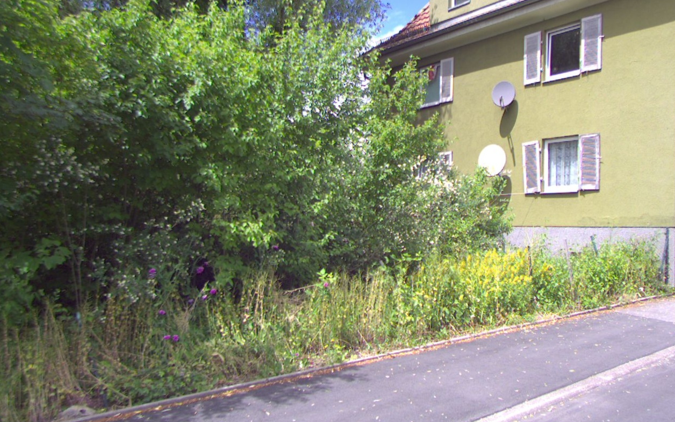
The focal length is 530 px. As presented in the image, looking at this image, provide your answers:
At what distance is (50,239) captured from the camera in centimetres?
557

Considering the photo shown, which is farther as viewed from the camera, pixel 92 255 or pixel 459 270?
pixel 459 270

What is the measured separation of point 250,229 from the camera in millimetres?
5449

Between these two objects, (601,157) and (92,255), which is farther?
(601,157)

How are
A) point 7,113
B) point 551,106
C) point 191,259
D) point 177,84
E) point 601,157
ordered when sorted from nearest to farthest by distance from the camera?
point 7,113 → point 177,84 → point 191,259 → point 601,157 → point 551,106

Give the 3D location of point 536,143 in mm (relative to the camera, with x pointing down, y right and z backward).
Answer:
(-1664, 5114, -13596)

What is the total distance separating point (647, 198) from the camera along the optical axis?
11.6 metres

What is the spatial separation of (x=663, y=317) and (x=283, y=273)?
19.9 ft

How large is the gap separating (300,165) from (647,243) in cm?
803

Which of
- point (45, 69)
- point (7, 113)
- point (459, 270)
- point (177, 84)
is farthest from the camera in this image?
point (459, 270)

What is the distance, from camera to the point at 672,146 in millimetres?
11207

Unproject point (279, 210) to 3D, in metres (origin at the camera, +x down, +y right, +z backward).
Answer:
(0.00, -0.74, -6.88)

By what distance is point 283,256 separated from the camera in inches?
254

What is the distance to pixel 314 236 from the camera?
7206 mm

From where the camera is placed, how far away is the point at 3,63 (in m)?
4.84

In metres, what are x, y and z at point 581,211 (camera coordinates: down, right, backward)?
(0.00, 5.87, -12.69)

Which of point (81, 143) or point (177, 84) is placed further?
point (177, 84)

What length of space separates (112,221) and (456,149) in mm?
11322

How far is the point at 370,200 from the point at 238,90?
326 cm

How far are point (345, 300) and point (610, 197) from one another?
26.6ft

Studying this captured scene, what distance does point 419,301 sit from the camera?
6513 millimetres

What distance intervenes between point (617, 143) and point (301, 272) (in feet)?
29.3

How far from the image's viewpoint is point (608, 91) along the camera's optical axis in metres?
12.3
